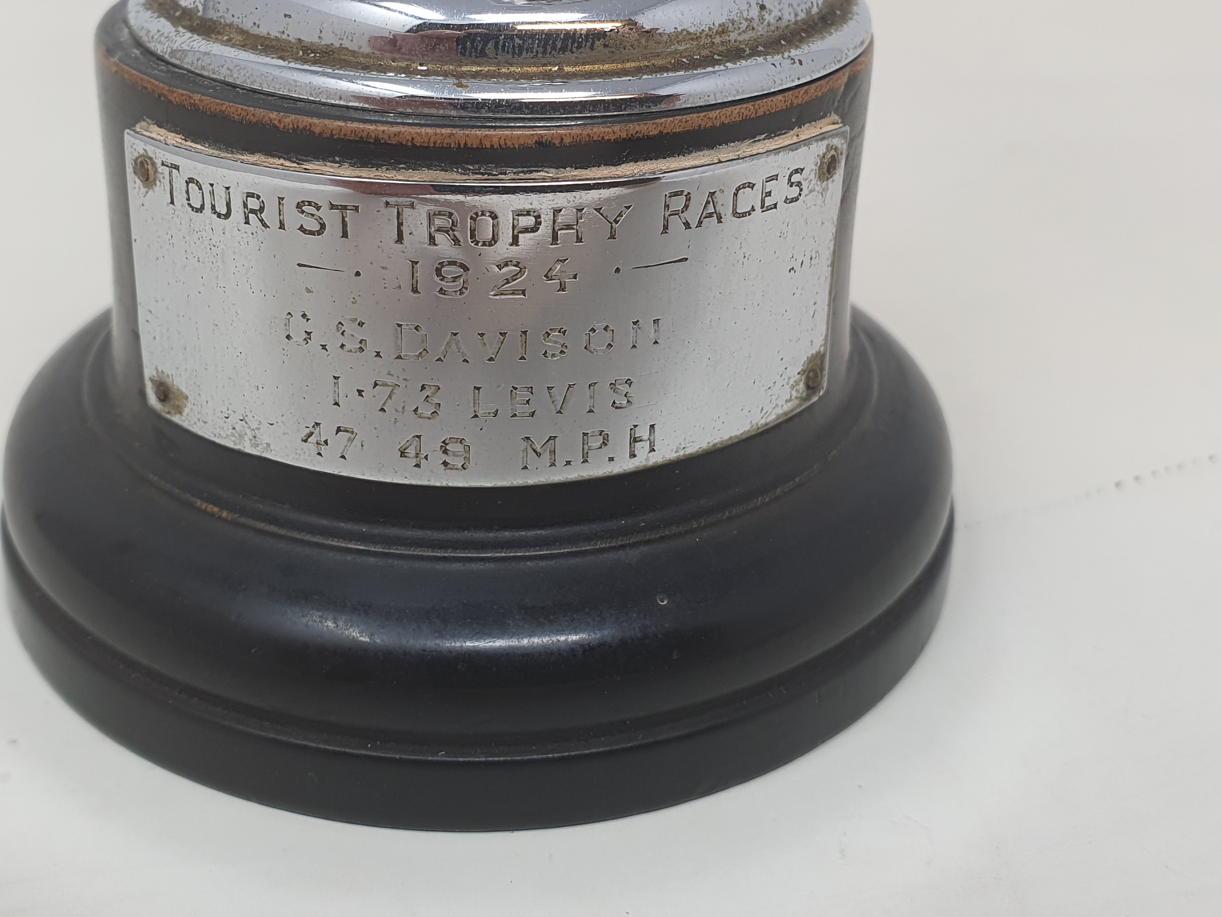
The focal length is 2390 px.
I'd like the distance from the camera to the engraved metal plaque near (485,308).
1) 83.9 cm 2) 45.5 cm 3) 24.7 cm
3) 24.7 cm
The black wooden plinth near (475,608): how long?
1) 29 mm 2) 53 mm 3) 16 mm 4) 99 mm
4) 99 mm
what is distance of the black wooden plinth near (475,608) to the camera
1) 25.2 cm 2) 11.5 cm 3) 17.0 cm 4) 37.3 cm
1) 25.2 cm
